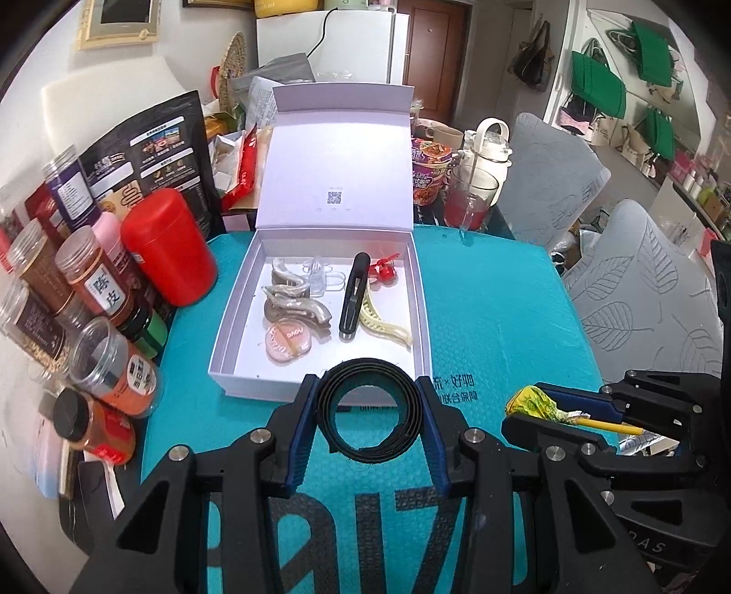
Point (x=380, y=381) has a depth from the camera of 112 millimetres.
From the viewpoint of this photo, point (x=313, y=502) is 226 millimetres away.
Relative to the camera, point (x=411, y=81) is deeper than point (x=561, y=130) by 2161 millimetres.
